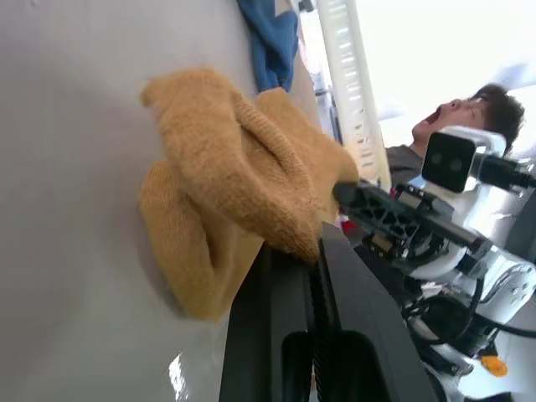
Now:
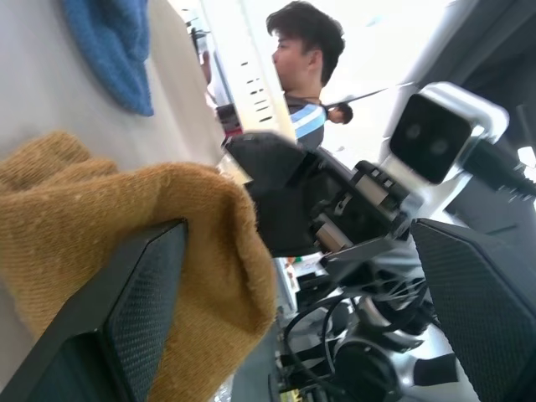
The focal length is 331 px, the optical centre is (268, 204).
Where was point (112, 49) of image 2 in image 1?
[275, 81]
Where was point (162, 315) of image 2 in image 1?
on the gripper
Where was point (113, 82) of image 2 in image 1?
hidden
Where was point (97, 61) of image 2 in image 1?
[266, 86]
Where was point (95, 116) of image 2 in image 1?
hidden
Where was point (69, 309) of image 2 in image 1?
on the gripper
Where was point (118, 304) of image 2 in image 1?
on the gripper
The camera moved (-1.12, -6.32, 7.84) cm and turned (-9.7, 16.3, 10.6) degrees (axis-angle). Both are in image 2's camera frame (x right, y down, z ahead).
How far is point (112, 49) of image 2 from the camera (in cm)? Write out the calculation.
Same point in image 1: (275, 81)
Lens distortion: small
Corrected for the turn = (275, 81) rotated by (9.7, -16.3, -10.6) degrees = (143, 15)
Shift in y = 15 - 49 = -34 px
Pixels from centre = 15 - 204 = -189 px
Depth = (focal length · move down - pixels from centre · move ahead) / shift = (331 · (-6.32) - (-189) · 7.84) / (-34) = (-2091.92 - (-1481.76)) / (-34) = -610.16 / (-34) = 17.9 cm
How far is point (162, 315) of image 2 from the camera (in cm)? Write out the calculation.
Same point in image 1: it moves with the camera, so can't triangulate
Estimated depth ≈ 7.9 cm
